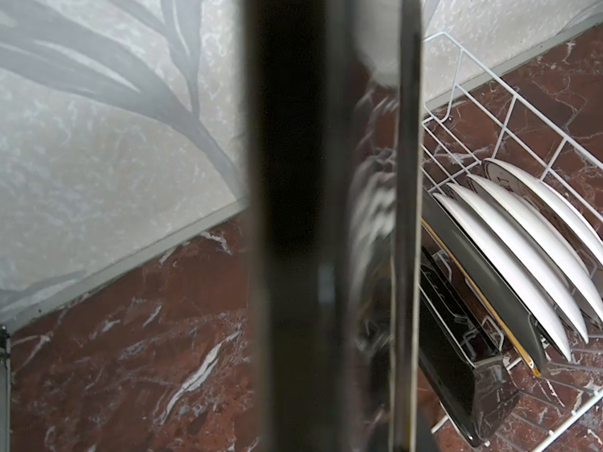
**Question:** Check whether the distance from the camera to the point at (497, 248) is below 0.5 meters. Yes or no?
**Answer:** yes

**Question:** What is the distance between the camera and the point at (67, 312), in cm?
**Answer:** 59.3 centimeters

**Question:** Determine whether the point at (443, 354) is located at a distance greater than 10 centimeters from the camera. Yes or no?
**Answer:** yes

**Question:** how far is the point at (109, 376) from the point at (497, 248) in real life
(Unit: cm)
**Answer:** 49.2 centimeters

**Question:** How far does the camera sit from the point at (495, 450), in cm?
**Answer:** 35.5 centimeters

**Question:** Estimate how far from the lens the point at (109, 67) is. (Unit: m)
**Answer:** 0.435 meters

